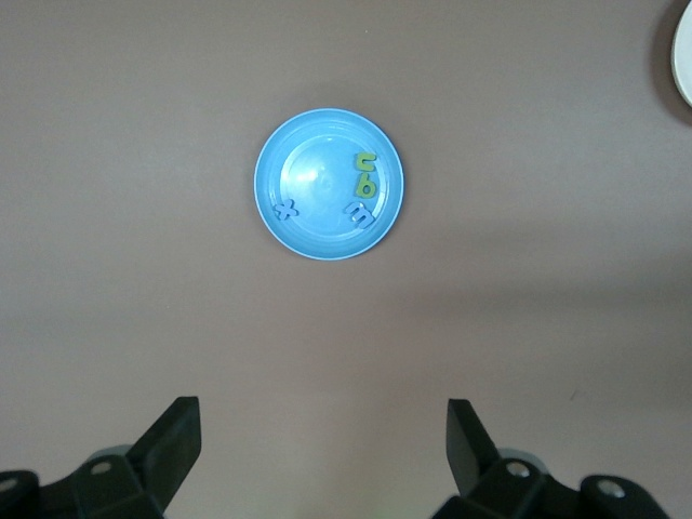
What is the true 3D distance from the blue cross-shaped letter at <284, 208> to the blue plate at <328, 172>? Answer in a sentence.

Going straight from the blue cross-shaped letter at <284, 208> to the blue plate at <328, 172> covers 7.7 cm.

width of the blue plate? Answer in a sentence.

The blue plate has a width of 20.0 cm.

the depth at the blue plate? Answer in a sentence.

The range from the camera to the blue plate is 57.3 cm.

